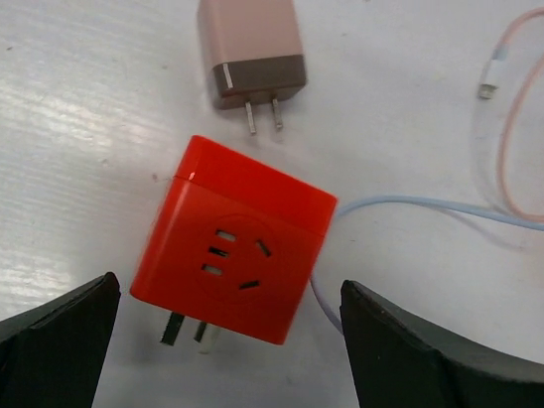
Which side of the fingers is the small pink-brown charger plug at (253, 50) on, and how far over (centimeters)?
Right by 0.9 centimetres.
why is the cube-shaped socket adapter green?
it's actually red, not green.
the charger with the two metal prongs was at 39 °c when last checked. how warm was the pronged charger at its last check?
39 °c
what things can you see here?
there's a socket adapter, a pinkish charger plug, a cable and two dark gripper fingers over a pale surface.
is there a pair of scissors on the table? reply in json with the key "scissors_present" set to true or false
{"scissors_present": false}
Project the fingertip-to-small pink-brown charger plug at (253, 50) vector onto the approach axis: how long is it (centimeters)?
8.2 centimetres.
